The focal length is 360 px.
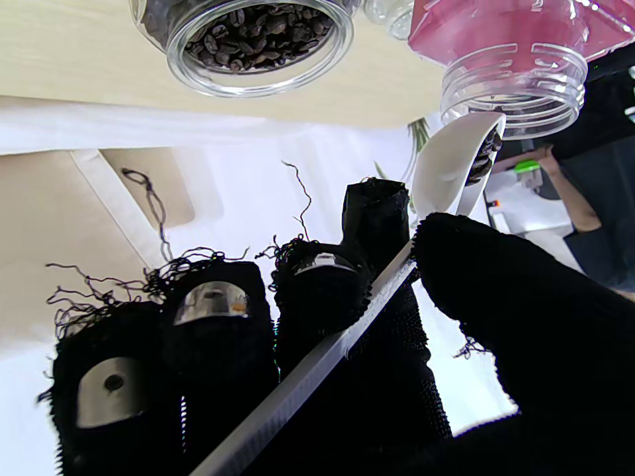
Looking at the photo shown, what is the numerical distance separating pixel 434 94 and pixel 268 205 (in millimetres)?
424

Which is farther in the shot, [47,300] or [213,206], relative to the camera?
[213,206]

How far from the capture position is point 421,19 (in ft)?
0.48

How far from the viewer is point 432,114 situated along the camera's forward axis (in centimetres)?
92.7

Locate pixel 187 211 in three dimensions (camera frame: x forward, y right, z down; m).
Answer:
(0.504, -0.182, -0.037)

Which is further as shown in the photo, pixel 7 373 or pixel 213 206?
pixel 213 206

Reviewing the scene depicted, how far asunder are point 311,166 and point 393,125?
0.32 m

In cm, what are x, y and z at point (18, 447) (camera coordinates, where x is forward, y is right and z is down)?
(32.7, -27.8, 19.5)

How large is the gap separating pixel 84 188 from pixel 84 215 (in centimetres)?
3.6

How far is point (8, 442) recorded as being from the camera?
1.062 feet

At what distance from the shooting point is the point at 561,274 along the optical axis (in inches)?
2.61

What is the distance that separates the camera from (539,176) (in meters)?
2.70

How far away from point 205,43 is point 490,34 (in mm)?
137

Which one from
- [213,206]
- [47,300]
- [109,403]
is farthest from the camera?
[213,206]

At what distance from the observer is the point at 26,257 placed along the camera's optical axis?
372 millimetres

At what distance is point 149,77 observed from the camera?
17.12 inches

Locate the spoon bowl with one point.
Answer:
[447,169]

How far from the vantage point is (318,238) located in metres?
0.66
